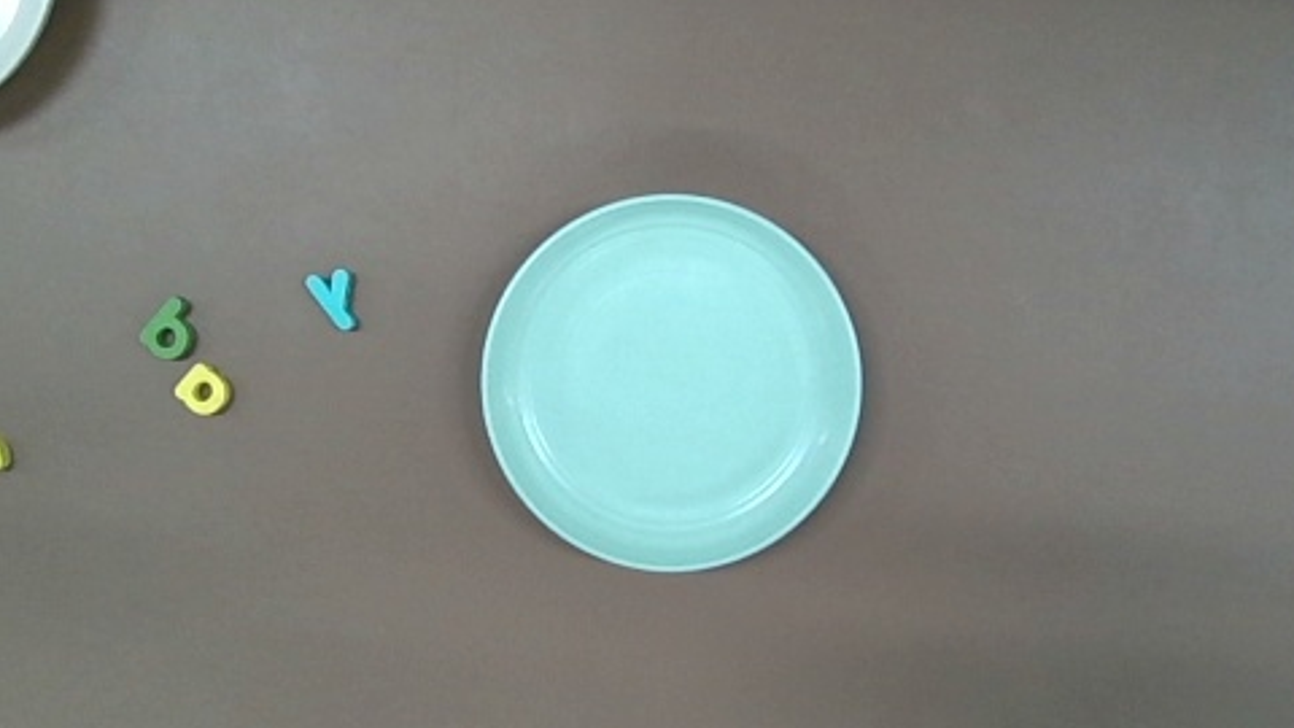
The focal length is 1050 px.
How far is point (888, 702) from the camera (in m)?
0.593
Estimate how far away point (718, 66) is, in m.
0.552
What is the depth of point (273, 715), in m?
0.606
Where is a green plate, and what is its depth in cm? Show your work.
Position in the image: (672, 354)
Opposite edges: (483, 382), (861, 382)
Apparent size = 861 - 483 = 378 px
Physical size: about 19.9 cm
Depth = focal length * physical size / apparent size = 1050 * 19.9 / 378 = 55.3 cm
